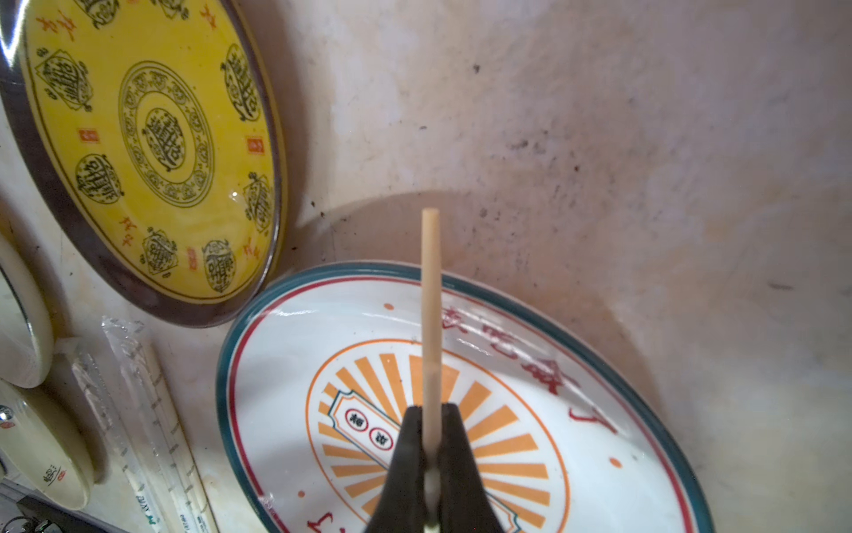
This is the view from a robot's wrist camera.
<question>In this photo, is the gripper on the right or the left side of the white sunburst plate @ 581,463?</question>
<answer>Left</answer>
<question>If the stick @ 430,395 stays put, which way does the yellow plate @ 149,108 go to reach it, right or left?</question>
<answer>Right</answer>
<question>Imagine the robot picked up the stick @ 430,395 and placed it at the yellow plate @ 149,108. Would it have moved the object closer to the camera or farther from the camera?</question>
<answer>Farther</answer>
